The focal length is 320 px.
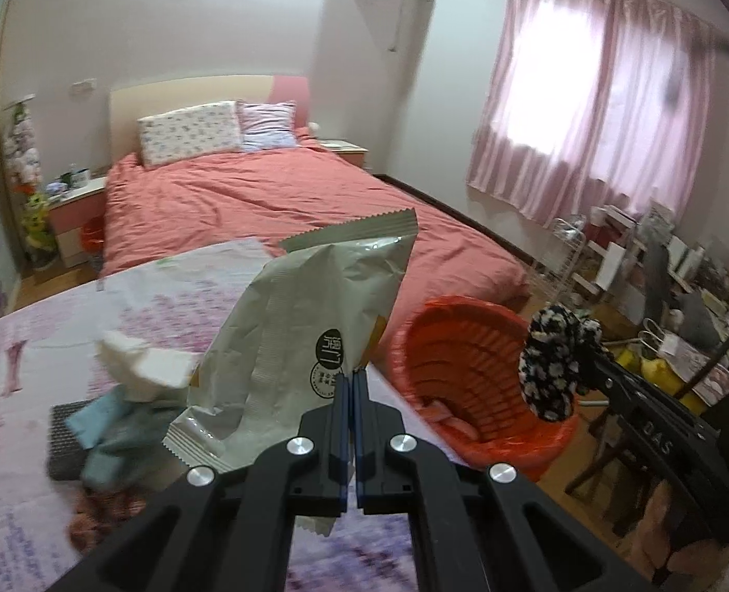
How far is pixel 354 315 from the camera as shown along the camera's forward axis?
130 mm

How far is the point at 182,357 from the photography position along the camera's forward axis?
0.224 m

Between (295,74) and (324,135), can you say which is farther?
(324,135)

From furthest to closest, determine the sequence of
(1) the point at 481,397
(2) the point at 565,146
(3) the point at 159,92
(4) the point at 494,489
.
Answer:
(2) the point at 565,146 → (3) the point at 159,92 → (1) the point at 481,397 → (4) the point at 494,489

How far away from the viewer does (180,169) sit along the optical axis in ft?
4.827

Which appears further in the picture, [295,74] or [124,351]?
[295,74]

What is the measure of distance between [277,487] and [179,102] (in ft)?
7.498

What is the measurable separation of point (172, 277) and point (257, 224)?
75.7 centimetres

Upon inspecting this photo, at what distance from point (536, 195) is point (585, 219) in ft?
1.669

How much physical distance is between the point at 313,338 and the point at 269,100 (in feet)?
7.860

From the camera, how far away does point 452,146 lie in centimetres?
259.0

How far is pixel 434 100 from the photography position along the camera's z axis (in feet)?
8.292

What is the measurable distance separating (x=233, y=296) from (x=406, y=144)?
9.957 feet

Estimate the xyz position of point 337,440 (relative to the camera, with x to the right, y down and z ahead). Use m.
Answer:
(-0.007, 0.040, 0.083)

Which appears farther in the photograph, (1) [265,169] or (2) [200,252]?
(1) [265,169]

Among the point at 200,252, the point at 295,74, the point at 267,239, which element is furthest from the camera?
the point at 295,74

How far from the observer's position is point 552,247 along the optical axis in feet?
6.935

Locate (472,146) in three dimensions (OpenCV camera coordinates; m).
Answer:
(0.941, -1.288, 2.430)

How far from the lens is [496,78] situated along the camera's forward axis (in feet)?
6.367

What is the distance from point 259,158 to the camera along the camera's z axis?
175.2 cm

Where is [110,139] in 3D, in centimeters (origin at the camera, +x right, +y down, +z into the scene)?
(-160.2, -102.2, 135.6)

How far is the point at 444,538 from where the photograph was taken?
4.7 centimetres

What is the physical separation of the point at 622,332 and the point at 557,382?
1.919 m
